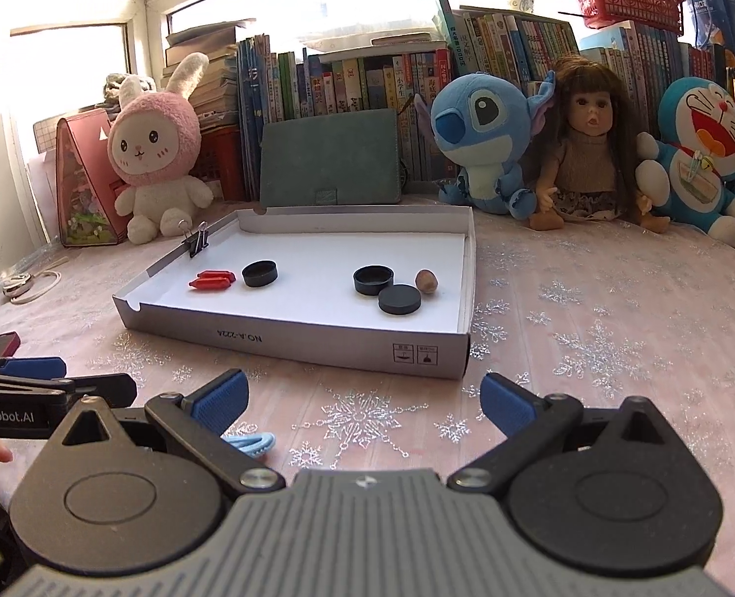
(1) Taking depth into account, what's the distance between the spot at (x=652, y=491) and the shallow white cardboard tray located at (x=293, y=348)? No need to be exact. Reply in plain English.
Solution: Roughly 0.22m.
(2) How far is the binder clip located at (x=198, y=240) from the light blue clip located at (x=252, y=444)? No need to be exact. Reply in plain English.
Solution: The distance is about 0.29m.
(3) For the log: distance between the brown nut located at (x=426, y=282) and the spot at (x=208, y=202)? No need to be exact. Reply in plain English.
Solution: 0.42m or so.
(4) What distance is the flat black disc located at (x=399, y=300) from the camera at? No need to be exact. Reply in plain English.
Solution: Depth: 0.29m.
